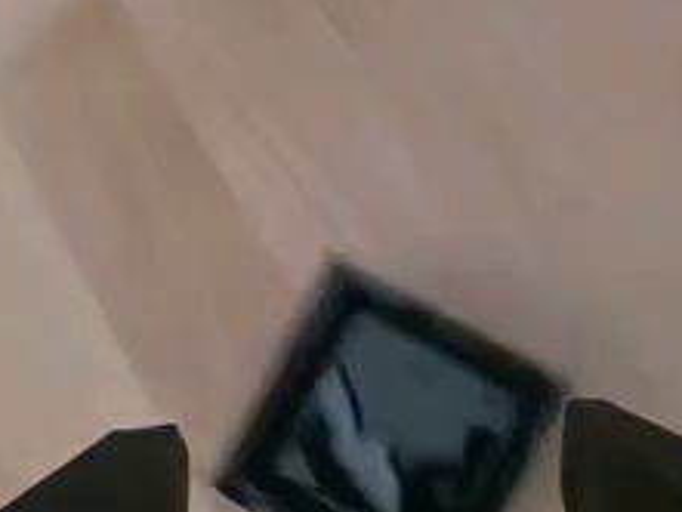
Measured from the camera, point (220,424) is ten inches away.
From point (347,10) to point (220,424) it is four inches.
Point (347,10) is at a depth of ten inches.
